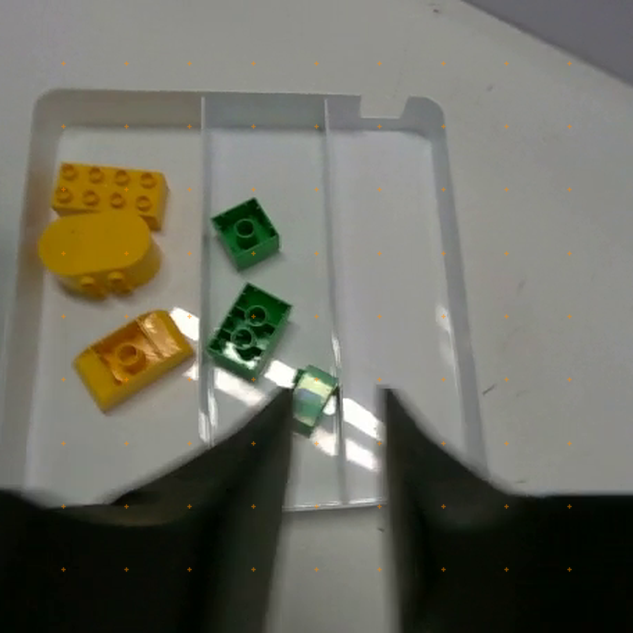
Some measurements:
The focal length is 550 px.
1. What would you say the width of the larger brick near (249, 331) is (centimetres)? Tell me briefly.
Maybe 3.6 cm.
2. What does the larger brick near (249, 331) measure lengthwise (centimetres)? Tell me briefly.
Looks like 5.3 cm.
